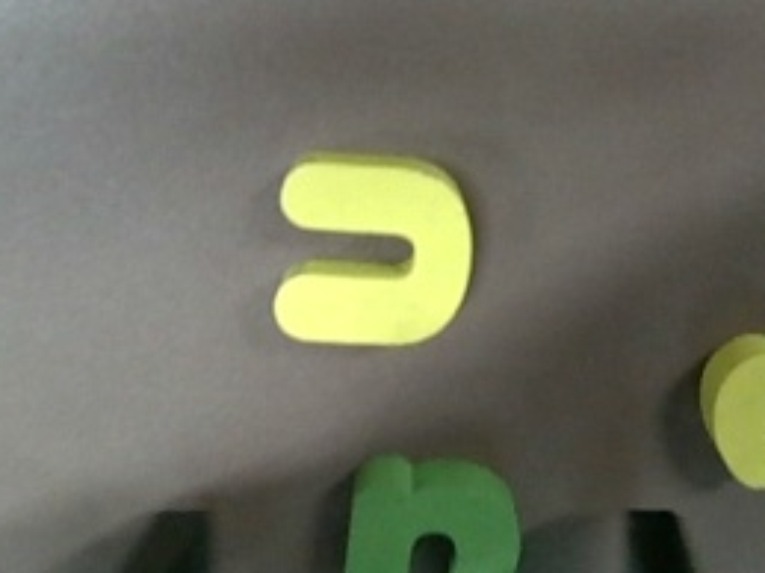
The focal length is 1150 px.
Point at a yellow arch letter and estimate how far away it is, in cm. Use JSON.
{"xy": [332, 299], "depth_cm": 14.8}
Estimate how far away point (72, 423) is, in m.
0.152
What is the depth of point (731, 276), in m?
0.159
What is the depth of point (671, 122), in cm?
15.4
